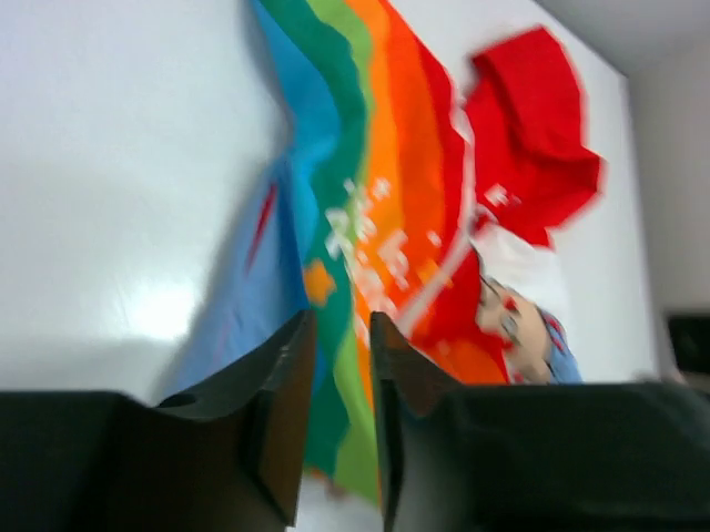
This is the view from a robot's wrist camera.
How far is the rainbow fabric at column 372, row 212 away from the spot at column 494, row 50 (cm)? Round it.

26

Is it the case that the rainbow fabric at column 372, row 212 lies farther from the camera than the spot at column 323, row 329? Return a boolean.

True

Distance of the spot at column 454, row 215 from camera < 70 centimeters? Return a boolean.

True

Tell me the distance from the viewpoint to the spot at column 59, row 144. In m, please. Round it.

0.22

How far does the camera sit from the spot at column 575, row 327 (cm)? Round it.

50

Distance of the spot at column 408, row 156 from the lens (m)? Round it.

0.35

